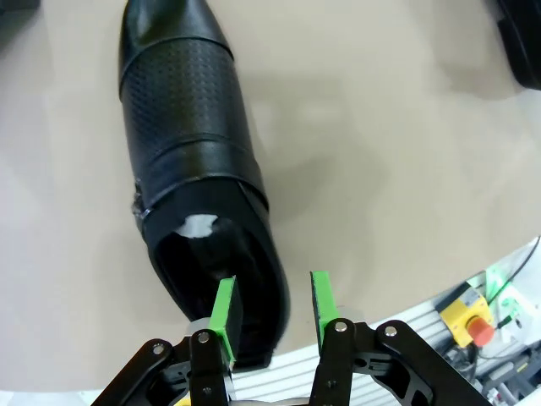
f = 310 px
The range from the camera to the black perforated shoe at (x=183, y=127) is 6.1 inches.
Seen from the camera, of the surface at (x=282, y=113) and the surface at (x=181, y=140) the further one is the surface at (x=282, y=113).
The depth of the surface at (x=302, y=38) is 8.1 inches.
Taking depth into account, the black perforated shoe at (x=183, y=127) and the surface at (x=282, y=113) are 3.6 inches apart.
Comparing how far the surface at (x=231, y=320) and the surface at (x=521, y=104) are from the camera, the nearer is the surface at (x=231, y=320).
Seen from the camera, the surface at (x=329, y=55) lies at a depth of 8.3 inches.
